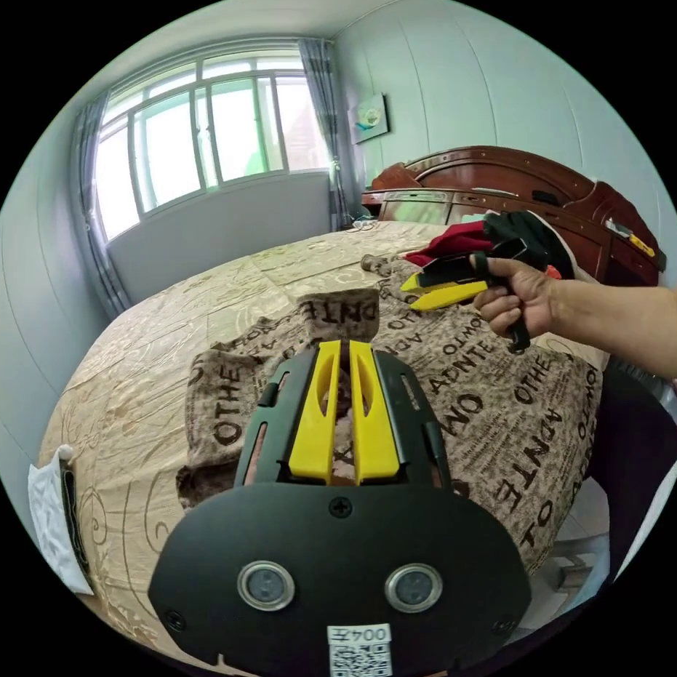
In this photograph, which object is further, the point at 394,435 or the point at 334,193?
the point at 334,193

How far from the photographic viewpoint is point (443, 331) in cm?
39.5

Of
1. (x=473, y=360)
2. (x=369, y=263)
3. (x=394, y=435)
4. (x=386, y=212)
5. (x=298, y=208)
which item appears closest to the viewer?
(x=394, y=435)

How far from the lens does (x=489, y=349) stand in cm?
32.9

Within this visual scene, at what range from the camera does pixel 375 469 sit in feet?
0.193

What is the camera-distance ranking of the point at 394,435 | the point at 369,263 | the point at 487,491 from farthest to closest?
1. the point at 369,263
2. the point at 487,491
3. the point at 394,435

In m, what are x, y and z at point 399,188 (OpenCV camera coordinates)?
(0.531, -1.331, 1.490)

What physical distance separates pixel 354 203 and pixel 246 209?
1299 millimetres

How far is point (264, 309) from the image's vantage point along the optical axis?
0.581 metres

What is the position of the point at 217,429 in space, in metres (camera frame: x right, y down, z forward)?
(-0.168, 0.123, 0.235)

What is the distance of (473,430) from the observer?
20.9cm

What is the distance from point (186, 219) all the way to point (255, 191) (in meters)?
0.803

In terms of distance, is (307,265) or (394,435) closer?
(394,435)

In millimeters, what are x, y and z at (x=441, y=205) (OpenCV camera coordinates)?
(716, -948, 1165)

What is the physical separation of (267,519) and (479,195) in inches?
61.57

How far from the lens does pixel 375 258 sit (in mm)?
722

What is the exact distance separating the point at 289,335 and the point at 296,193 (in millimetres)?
2335

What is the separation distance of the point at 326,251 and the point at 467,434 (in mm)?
1071

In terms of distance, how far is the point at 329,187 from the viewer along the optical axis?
7.038 feet

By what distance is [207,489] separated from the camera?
0.187 meters

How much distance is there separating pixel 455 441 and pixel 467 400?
73 mm

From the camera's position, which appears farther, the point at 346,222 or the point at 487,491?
the point at 346,222

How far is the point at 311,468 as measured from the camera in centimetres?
5.9
